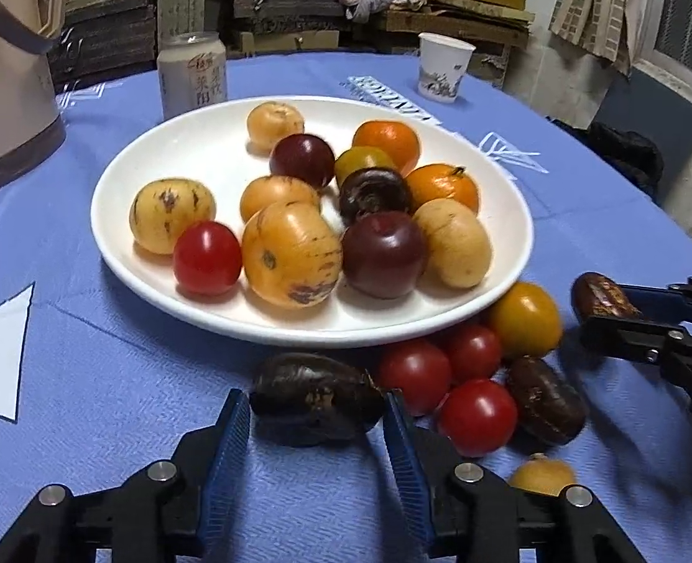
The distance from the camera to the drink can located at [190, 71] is 27.7 centimetres.
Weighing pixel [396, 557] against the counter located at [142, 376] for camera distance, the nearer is pixel [396, 557].
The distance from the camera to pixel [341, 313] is 16.9 centimetres.
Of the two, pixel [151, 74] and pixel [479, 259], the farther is pixel [151, 74].
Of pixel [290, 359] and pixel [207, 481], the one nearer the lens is pixel [207, 481].
